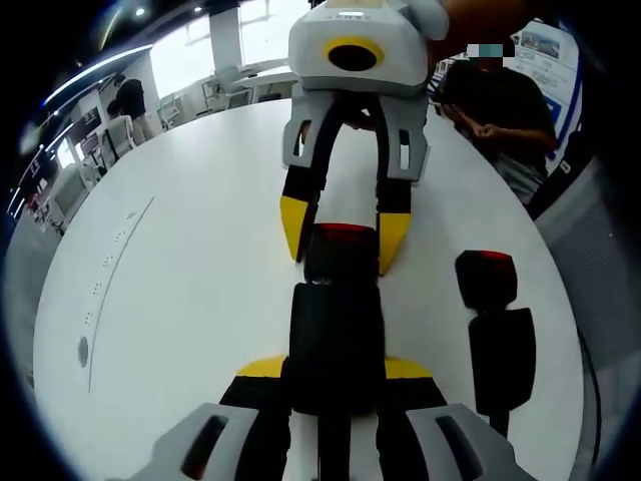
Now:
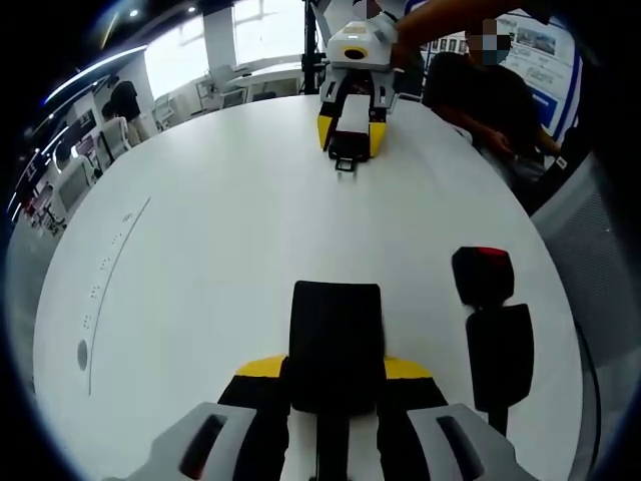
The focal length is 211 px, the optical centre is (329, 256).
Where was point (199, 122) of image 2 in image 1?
[203, 123]
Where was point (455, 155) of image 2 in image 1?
[459, 158]
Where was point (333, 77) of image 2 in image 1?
moved
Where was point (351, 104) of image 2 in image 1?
hidden
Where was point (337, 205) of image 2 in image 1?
[340, 207]
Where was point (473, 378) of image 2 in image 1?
[474, 383]
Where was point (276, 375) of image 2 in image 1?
[277, 375]
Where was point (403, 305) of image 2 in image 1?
[405, 308]
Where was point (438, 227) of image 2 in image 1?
[441, 230]
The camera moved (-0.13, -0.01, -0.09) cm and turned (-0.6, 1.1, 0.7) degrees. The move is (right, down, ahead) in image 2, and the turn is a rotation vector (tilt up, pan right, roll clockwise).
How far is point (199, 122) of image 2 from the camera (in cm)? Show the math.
Match in image 1: (203, 123)
Lens distortion: too large to triangulate
Depth ≈ 41.9 cm
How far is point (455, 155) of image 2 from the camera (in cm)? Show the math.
Match in image 1: (459, 158)
Lens distortion: too large to triangulate
Depth ≈ 26.9 cm
